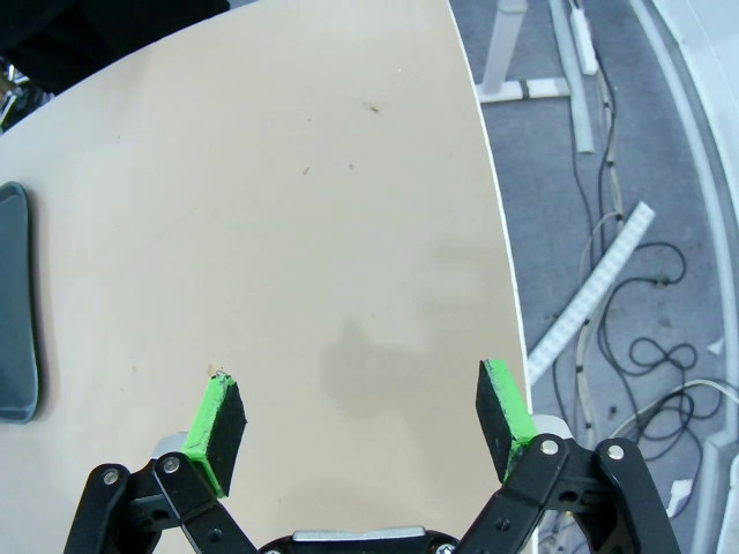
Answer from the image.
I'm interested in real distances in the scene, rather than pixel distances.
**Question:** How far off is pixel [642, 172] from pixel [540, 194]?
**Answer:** 34.2 cm

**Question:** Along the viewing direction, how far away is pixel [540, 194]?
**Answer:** 108.2 cm

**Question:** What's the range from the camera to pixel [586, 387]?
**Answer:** 100.8 cm

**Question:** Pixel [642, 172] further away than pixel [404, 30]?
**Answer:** yes

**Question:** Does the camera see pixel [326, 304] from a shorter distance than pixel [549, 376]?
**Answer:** yes

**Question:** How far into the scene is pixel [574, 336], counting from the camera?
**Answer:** 102.6 cm

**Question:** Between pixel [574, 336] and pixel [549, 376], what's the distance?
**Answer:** 12.7 cm

